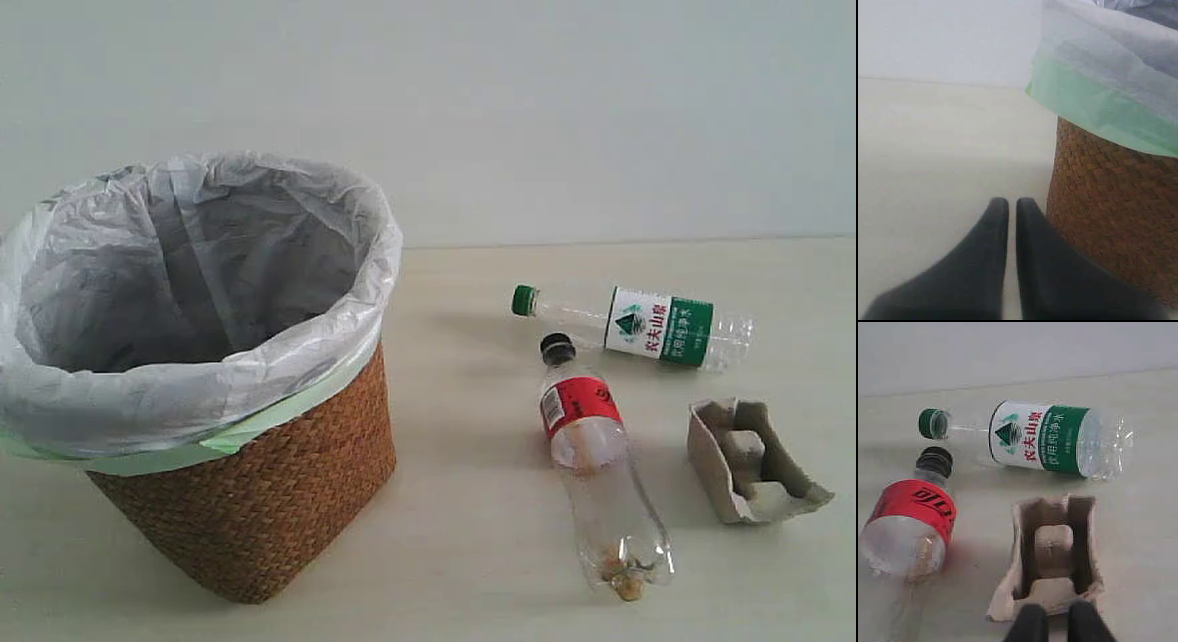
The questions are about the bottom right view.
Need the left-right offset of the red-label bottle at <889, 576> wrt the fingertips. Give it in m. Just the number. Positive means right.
-0.117
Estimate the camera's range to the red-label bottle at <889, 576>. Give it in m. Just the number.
0.351
